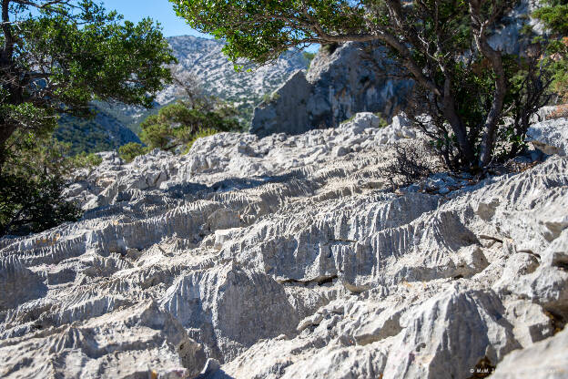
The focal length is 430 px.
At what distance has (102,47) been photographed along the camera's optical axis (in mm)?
10148

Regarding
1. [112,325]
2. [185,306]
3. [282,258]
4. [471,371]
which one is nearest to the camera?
[471,371]

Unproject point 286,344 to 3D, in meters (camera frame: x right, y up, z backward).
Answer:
(0.02, -1.06, -2.91)

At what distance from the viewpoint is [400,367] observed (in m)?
2.10

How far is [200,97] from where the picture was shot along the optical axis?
2816 cm

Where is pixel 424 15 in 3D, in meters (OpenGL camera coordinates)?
(2.21, 2.73, -6.68)

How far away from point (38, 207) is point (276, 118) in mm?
14744

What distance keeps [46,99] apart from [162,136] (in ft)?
46.6

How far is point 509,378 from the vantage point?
1.66m

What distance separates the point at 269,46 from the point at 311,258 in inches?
158

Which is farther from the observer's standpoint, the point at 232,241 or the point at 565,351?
the point at 232,241

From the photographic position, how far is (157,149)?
1873 cm

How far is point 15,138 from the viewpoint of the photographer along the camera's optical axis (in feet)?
48.8

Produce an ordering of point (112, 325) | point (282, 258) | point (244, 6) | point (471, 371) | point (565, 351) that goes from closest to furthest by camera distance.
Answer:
1. point (565, 351)
2. point (471, 371)
3. point (112, 325)
4. point (282, 258)
5. point (244, 6)

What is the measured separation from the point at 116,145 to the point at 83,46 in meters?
52.9

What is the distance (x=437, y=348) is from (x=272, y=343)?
1.30 meters

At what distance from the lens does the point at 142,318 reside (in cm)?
288

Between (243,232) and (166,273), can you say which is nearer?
(166,273)

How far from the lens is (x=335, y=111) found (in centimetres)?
2511

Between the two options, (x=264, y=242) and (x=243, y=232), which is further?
(x=243, y=232)

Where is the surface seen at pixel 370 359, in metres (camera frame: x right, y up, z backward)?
(0.47, -0.92, -2.30)

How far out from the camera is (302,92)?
24578 mm

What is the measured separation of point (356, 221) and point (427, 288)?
158cm
